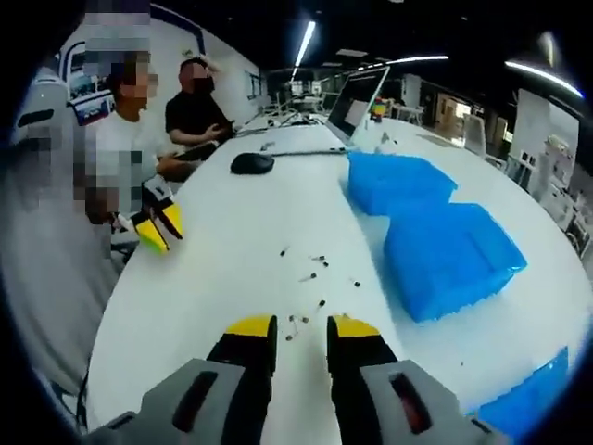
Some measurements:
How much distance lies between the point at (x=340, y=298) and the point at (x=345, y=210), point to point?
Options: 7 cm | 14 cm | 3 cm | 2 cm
14 cm
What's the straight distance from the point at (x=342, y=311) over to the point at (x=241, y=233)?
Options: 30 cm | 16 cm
16 cm
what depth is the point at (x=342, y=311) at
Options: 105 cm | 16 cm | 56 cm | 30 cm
16 cm
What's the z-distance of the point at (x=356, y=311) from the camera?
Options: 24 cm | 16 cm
16 cm
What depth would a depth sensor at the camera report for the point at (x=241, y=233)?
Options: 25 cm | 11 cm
25 cm
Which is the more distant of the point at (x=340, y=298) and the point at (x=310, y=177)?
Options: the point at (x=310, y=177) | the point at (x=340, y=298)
the point at (x=310, y=177)
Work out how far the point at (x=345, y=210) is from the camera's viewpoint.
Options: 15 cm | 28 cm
28 cm
